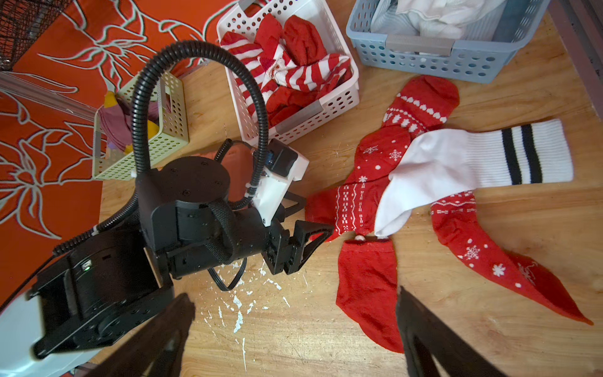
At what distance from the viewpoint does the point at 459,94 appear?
1.028 ft

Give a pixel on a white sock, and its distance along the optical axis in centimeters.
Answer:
(472, 157), 28.2 centimeters

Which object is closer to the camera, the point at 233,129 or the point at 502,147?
the point at 502,147

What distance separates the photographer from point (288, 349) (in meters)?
0.36

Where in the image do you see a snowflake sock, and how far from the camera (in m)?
(483, 254), 0.235 m

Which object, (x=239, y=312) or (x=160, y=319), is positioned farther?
(x=239, y=312)

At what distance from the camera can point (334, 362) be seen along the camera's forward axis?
0.32 meters

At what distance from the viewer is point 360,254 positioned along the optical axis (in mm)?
326

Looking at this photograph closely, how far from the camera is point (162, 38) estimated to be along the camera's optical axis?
21.35 inches

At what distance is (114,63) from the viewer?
59.1 centimetres

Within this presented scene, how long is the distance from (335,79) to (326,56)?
44 millimetres

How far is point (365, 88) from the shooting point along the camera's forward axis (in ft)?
1.23

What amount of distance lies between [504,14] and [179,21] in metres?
0.63

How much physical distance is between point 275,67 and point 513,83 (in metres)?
0.35

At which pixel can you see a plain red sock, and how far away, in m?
(368, 293), 0.307 m

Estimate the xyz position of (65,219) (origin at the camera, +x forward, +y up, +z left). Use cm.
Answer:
(65.4, -10.3, 71.3)

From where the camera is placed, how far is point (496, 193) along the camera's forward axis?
27.6 centimetres

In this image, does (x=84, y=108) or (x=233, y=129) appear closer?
(x=233, y=129)

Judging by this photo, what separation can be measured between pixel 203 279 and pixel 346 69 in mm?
470

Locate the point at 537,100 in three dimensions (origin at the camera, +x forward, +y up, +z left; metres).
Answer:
(0.273, 0.101, -0.316)
